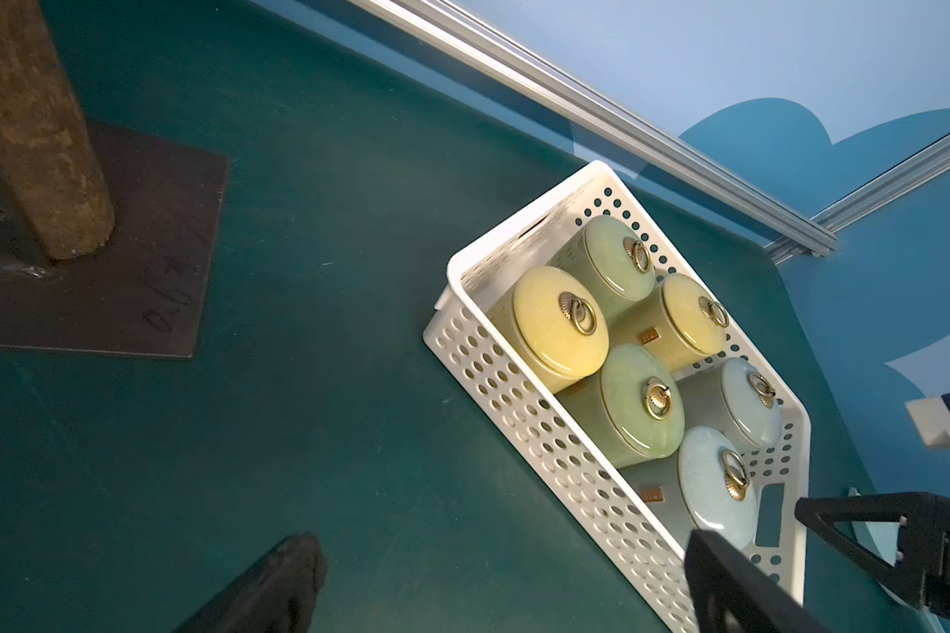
Operator: Is my hand nearer to the tea canister at [605, 257] or to the white perforated basket at [620, 514]?
Robot: It's the white perforated basket.
Operator: What is the Euclidean distance from the gripper fingertips to the brown base plate at [119, 302]? In centimetres, please.
Robot: I'd put it at 23.6 cm.
